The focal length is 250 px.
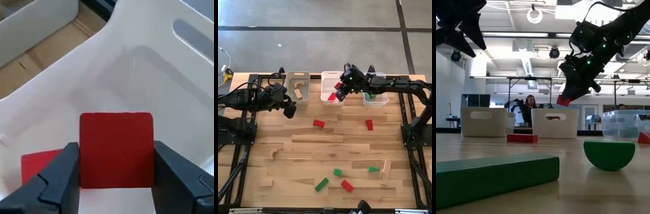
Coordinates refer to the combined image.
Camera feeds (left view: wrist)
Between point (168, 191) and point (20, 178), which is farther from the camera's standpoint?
point (20, 178)

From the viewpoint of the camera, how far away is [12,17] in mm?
235

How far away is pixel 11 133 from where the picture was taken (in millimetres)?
224

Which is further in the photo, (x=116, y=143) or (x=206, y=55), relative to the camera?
(x=206, y=55)

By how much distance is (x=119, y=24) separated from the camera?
231 millimetres

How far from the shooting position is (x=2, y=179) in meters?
0.21

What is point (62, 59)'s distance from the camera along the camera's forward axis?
21.2 cm

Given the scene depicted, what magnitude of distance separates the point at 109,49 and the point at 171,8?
66 millimetres

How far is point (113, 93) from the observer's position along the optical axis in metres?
0.26

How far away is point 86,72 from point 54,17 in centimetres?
8.0

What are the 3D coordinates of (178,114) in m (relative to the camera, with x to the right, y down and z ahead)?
(0.067, 0.007, 0.243)

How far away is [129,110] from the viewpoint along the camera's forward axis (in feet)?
0.81

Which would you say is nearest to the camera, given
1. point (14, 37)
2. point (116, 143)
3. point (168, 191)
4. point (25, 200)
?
point (25, 200)

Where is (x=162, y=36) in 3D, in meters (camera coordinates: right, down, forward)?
(0.052, -0.067, 0.243)

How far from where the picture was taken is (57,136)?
9.26 inches

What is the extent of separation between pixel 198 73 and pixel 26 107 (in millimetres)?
159

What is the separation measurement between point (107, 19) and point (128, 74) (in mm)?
81

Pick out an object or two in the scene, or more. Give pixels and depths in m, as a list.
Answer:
- red block (117, 150): 0.102 m
